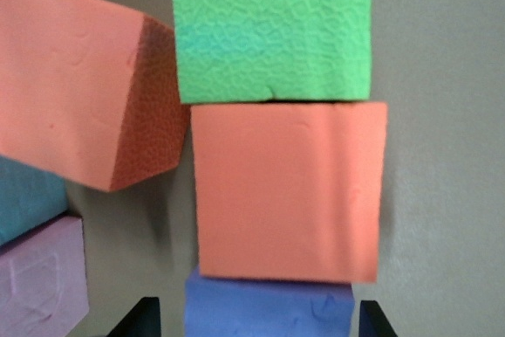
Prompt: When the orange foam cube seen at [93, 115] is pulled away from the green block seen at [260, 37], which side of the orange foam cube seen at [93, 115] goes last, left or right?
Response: right

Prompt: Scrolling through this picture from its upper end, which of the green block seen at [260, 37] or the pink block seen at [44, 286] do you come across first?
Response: the green block

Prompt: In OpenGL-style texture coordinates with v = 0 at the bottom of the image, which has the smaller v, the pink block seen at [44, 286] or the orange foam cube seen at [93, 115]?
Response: the pink block

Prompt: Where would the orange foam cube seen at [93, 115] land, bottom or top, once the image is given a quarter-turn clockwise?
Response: top

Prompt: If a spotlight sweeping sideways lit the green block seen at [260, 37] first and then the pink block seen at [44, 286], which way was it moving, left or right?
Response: left

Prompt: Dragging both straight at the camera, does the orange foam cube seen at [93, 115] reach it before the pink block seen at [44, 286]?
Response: yes

